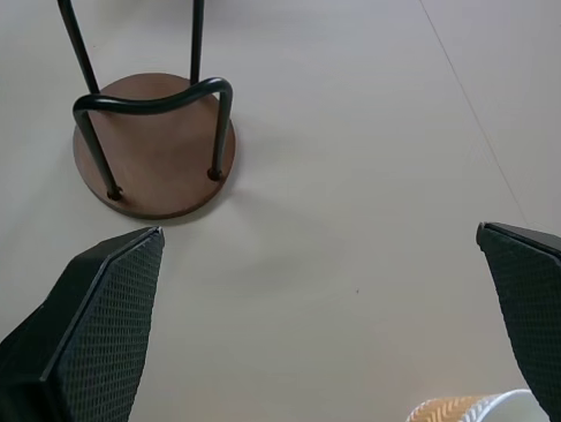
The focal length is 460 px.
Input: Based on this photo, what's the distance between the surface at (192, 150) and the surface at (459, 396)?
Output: Approximately 9.2 inches
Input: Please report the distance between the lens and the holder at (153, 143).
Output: Approximately 11.7 inches
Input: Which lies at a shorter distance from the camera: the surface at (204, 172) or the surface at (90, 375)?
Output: The surface at (90, 375)
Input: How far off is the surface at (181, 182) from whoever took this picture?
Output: Approximately 11.5 inches
